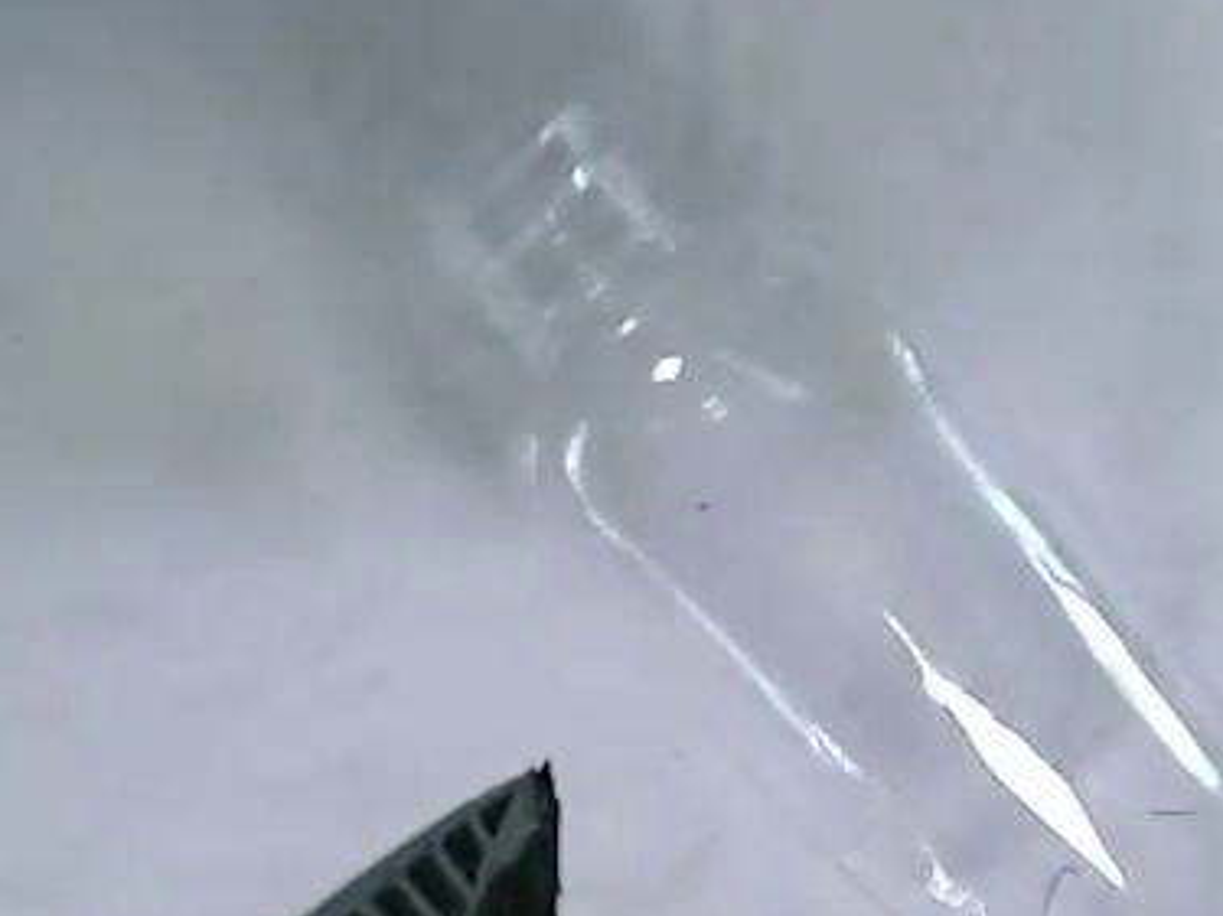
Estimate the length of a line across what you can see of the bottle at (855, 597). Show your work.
Actual size ≈ 3.9 cm
Edges: (755, 681), (995, 481)
Apparent size = √((995 - 755)² + (681 - 481)²) = 312 px
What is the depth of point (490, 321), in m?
0.148
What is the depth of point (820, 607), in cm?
17.2
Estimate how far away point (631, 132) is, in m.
0.151
